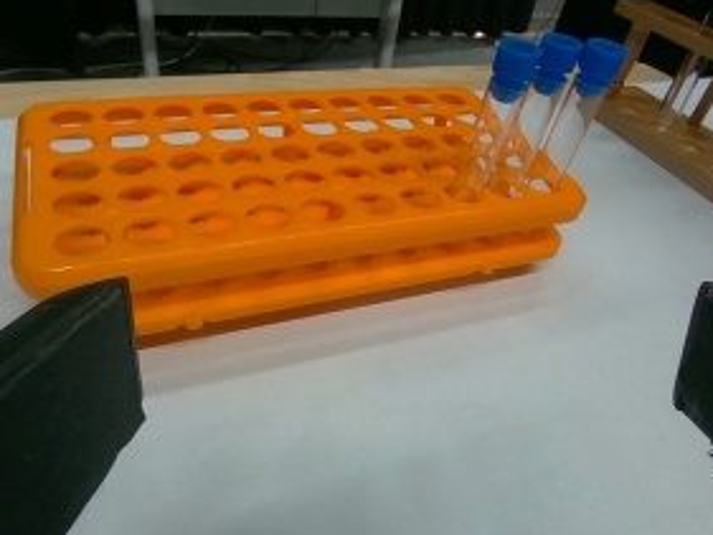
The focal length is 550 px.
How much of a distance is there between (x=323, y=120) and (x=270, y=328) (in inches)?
4.54

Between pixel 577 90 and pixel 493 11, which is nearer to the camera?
pixel 577 90

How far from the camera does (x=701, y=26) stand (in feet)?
1.269

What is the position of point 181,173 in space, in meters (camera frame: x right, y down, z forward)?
(-0.073, -0.039, 0.231)

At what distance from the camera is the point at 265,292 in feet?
0.733

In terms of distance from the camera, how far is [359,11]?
5.846 feet

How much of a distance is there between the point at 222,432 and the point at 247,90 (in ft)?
1.083

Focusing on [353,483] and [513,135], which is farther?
[513,135]

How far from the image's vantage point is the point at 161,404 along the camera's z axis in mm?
202

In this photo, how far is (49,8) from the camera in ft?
4.632

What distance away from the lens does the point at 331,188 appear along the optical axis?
0.238 meters

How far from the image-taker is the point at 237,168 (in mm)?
239

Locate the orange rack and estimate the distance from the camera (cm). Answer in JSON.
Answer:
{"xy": [285, 204], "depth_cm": 22.5}

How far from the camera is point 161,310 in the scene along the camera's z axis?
20.8 centimetres

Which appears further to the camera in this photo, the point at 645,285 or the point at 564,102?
the point at 645,285

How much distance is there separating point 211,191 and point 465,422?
0.456ft

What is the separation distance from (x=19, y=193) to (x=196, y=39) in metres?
2.043

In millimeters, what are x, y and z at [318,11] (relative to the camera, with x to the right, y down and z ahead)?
(-119, -796, 1726)
